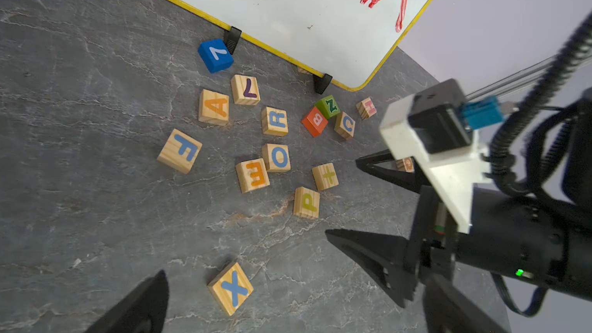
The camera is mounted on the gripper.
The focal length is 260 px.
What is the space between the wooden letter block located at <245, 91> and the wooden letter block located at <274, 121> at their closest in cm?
1.2
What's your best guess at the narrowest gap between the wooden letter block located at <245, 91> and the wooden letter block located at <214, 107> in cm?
1.6
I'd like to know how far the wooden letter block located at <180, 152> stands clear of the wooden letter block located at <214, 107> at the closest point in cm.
2.7
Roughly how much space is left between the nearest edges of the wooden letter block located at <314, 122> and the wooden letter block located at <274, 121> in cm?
4.0
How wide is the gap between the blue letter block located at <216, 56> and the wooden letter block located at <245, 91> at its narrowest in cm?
1.4
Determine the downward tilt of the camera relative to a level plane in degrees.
49
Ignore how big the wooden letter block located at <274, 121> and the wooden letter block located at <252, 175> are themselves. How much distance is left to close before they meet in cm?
4.0
